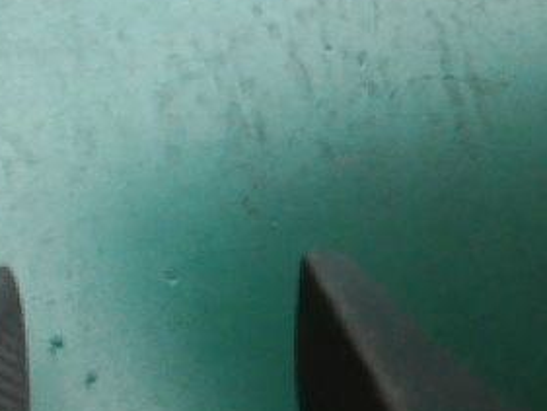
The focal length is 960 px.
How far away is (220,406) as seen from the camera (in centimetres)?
22.5

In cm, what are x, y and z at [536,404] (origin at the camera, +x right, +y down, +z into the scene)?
(6.3, 4.7, 25.6)

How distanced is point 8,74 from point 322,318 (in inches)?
5.56

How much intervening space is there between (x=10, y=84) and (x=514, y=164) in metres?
0.136

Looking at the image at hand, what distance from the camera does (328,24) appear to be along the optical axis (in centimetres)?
25.9

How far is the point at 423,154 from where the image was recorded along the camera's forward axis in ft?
0.856

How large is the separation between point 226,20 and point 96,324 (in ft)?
0.279

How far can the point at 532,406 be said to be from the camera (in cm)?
25.6

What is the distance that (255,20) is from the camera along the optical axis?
251mm

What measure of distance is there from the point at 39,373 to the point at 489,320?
0.373 feet

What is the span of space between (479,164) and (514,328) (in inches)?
1.66

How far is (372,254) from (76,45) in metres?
0.090

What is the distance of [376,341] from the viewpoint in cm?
9.8

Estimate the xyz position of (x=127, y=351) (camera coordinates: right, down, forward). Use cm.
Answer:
(-3.3, 3.3, 21.9)

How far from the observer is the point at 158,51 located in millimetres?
238

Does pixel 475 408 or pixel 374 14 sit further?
pixel 374 14

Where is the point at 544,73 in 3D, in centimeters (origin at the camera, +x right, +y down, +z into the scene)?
(7.6, -3.8, 28.2)

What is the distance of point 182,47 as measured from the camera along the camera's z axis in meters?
0.241

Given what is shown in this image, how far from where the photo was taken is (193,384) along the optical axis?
8.82 inches

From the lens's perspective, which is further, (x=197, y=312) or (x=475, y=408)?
(x=197, y=312)
